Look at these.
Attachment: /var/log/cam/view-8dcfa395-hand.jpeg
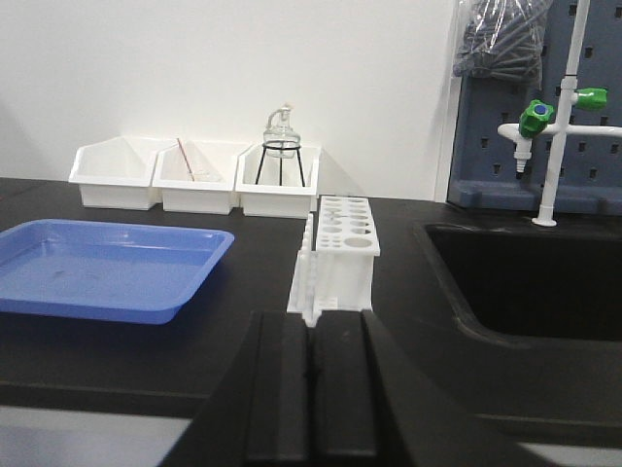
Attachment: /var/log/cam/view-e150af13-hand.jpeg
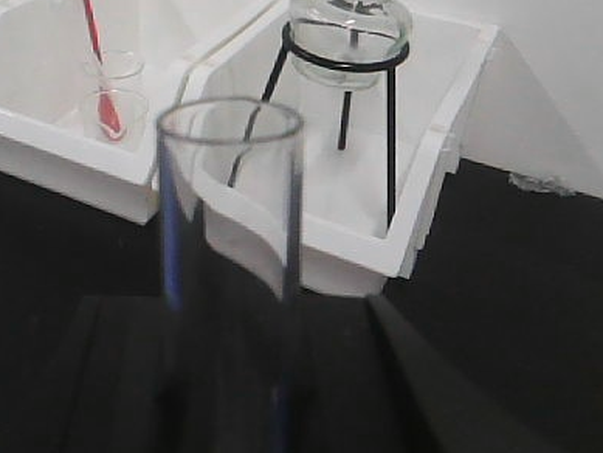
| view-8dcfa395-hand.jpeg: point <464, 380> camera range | 0.46 metres |
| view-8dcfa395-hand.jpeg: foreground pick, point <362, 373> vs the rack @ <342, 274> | point <362, 373> |
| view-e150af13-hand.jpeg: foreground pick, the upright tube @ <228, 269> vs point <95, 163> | the upright tube @ <228, 269> |
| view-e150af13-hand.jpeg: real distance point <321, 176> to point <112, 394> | 0.51 metres |
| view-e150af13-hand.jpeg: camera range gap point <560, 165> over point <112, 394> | 0.52 metres |
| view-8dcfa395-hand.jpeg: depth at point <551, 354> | 0.51 metres |
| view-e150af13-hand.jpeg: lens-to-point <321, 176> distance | 0.59 metres |
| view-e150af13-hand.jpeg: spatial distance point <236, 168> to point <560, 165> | 0.55 metres |
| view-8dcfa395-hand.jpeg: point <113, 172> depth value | 1.04 metres |
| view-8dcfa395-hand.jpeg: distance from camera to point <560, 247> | 0.91 metres |
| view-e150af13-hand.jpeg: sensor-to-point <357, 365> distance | 0.10 metres |
